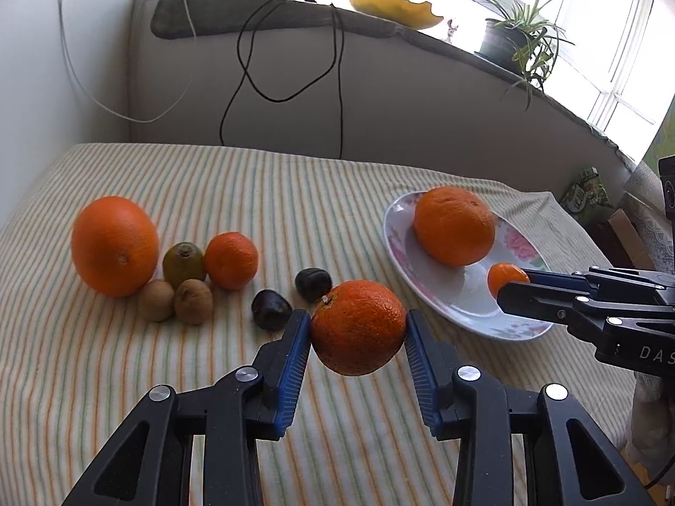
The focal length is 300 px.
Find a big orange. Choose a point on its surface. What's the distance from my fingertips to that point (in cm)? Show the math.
Where the fingertips would meet: pixel (357, 318), depth ≈ 13.1 cm
Big orange: pixel (454, 225), depth ≈ 22.3 cm
Ahead = object depth − fingertip depth = 22.3 − 13.1 = 9.2 cm
Right of the fingertips ≈ 7.5 cm
Down from the fingertips ≈ -4.6 cm
Distance = √(ahead² + right² + down²) = √(9.2² + 7.5² + (-4.6)²) = 12.7 cm
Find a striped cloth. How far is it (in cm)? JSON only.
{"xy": [392, 486], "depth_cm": 11.6}
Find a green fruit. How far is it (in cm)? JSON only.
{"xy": [184, 260], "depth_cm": 16.4}
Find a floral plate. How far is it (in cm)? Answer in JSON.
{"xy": [456, 293], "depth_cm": 23.3}
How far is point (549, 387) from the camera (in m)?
0.064
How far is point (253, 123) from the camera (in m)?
0.478
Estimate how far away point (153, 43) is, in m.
0.325
